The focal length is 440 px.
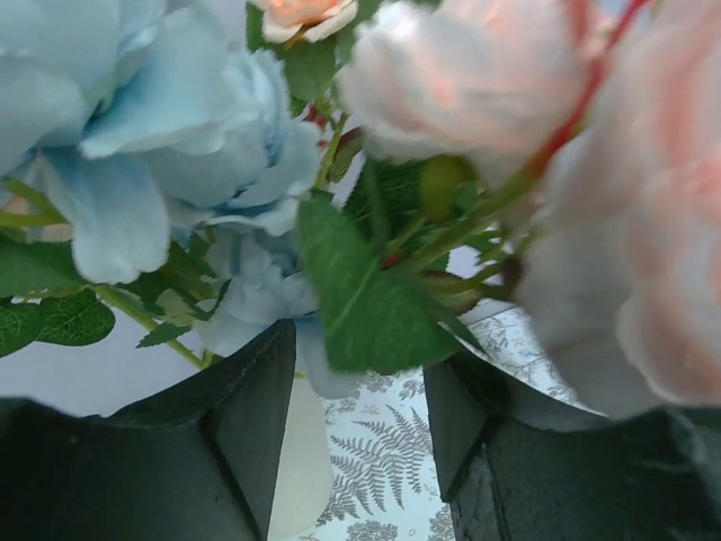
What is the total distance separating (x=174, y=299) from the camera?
130 millimetres

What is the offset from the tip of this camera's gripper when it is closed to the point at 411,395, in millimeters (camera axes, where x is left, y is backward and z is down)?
(-59, -361, 120)

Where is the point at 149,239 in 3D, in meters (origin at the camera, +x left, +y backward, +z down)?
(0.042, -0.086, -0.007)

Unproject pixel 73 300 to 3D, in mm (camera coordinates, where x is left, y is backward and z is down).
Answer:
(126, -190, 11)

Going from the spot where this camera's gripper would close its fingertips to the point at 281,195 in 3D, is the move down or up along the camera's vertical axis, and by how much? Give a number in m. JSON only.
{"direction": "up", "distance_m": 0.041}

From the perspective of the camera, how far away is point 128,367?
417mm

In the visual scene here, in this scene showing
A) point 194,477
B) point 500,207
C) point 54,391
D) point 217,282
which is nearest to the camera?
point 194,477

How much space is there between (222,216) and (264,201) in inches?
0.46

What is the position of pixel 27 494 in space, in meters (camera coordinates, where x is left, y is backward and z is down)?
(0.028, -0.037, 0.018)

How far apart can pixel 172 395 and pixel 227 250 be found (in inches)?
2.35

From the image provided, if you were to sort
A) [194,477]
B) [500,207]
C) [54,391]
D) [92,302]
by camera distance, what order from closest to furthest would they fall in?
[194,477] → [500,207] → [92,302] → [54,391]

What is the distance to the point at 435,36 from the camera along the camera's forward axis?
0.251 feet

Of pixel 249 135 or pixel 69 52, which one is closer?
pixel 69 52

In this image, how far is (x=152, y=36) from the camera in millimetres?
77

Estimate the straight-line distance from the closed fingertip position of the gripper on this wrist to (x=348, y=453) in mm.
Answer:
350

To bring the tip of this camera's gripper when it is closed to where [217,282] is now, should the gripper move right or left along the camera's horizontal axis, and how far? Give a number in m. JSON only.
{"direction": "left", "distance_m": 0.044}

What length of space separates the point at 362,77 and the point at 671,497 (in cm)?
7.9

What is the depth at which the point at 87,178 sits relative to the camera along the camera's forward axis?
3.21 inches

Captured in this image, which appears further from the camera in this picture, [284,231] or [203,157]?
[284,231]

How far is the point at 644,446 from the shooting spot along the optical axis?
0.038 m

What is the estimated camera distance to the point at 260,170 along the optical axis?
108 millimetres

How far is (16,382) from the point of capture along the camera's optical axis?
1.216 feet

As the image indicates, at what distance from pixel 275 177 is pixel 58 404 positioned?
0.420 m

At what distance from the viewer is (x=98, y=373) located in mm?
405

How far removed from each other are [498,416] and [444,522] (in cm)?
40.2

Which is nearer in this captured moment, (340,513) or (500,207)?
(500,207)

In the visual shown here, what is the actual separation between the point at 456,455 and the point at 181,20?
0.342 ft
